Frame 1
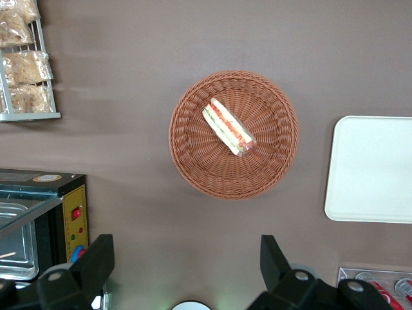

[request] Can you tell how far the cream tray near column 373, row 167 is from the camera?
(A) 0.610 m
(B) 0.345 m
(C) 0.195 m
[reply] A
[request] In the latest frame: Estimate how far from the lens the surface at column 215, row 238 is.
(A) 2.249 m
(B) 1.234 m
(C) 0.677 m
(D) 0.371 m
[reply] C
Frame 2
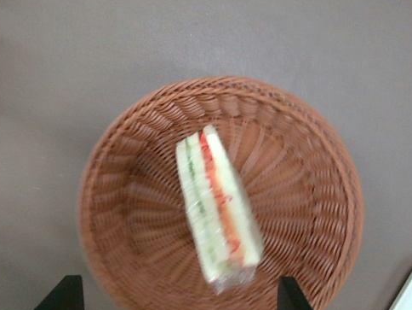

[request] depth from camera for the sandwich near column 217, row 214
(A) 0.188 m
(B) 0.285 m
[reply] B
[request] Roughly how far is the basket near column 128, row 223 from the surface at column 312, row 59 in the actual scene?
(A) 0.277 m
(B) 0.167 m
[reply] A
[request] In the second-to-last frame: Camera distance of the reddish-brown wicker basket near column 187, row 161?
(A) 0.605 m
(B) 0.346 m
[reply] A
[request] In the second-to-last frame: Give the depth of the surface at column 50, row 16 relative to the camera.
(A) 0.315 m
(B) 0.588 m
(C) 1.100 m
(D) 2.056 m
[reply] B
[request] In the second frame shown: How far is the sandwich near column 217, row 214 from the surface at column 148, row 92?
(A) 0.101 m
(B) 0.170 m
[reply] B
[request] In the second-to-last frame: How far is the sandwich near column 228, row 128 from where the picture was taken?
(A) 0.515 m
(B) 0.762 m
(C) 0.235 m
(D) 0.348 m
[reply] A
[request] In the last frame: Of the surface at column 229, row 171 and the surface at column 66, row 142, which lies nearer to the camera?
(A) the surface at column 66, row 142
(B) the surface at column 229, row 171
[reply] B
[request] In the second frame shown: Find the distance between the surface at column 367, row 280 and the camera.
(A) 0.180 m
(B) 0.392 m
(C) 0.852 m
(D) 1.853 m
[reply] B
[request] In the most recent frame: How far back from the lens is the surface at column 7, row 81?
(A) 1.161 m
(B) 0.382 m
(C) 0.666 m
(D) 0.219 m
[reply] B
